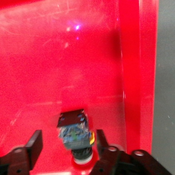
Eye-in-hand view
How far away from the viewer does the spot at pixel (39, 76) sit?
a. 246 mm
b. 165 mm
b
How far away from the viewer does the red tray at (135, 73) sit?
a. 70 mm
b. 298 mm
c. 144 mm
c
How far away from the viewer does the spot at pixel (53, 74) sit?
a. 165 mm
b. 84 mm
a
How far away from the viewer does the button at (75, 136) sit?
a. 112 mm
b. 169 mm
b
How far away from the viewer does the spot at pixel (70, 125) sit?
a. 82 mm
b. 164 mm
b
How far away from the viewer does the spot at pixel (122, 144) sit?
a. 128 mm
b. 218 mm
b
